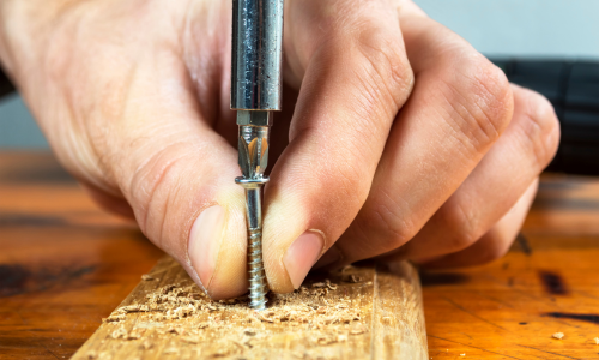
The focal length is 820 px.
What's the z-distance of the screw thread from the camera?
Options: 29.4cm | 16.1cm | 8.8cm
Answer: 16.1cm
